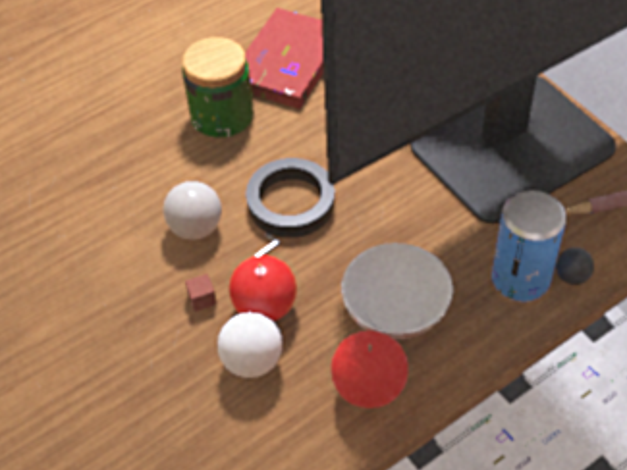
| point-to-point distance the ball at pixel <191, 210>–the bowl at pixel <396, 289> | 9.7in |
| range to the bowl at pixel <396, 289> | 46.5in |
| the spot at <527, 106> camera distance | 50.2in |
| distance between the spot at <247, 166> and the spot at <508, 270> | 14.2in |
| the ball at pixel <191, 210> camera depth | 46.9in |
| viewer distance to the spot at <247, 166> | 51.5in |
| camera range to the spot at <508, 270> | 44.6in |
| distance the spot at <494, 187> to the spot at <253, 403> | 15.6in |
